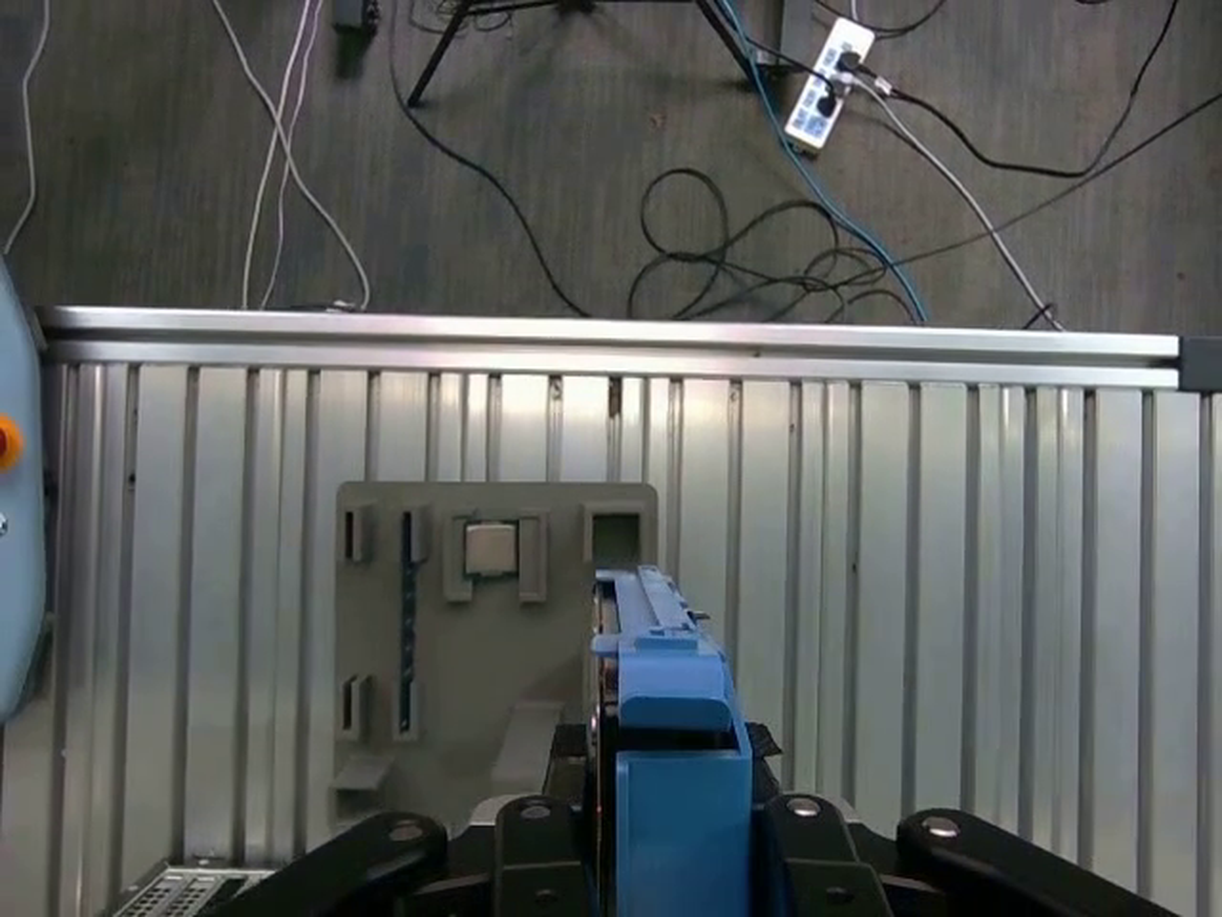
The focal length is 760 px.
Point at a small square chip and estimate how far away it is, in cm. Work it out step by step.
Position in the image: (493, 547)
Edge pixels: (490, 522), (490, 575)
Size in pixels = 575 − 522 = 53 px
Actual size ≈ 3.4 cm
Depth = focal length × actual size / size in pixels = 760 × 3.4 / 53 = 48.8 cm
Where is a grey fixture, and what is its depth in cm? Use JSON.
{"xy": [384, 650], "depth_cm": 48.5}
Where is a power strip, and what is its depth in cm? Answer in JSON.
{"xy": [818, 85], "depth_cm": 134.1}
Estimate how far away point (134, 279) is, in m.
1.348
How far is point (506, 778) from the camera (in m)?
0.350
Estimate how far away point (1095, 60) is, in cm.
138.6
